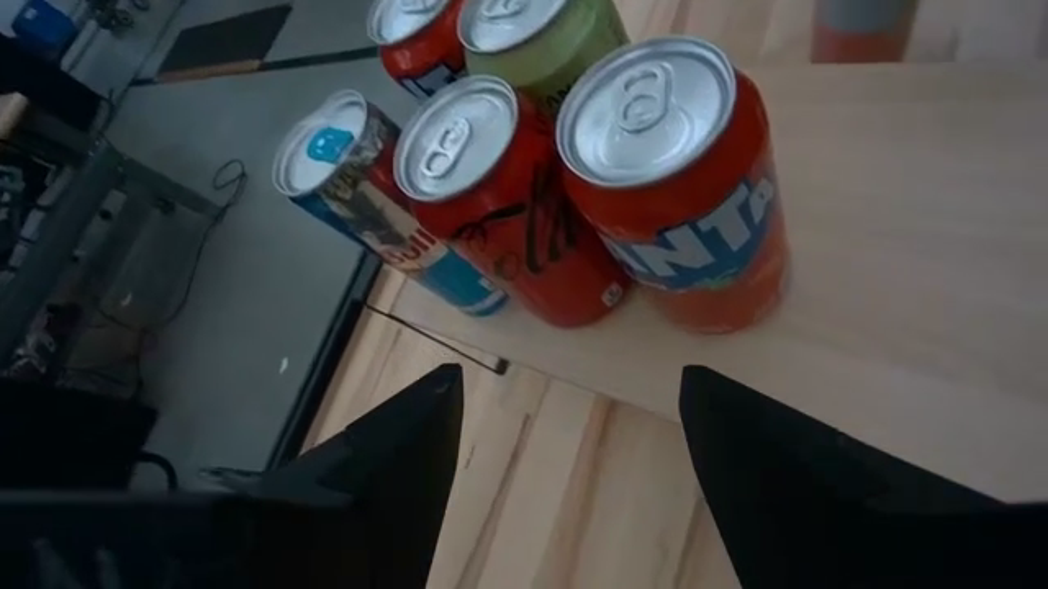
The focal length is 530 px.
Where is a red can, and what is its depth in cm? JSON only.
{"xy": [478, 172], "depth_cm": 17.9}
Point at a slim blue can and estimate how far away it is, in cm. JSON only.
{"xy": [333, 170], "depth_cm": 20.2}
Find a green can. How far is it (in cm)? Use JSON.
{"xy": [536, 41], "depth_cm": 19.8}
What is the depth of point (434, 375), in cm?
9.9
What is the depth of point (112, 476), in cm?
183.9
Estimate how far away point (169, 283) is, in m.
2.20
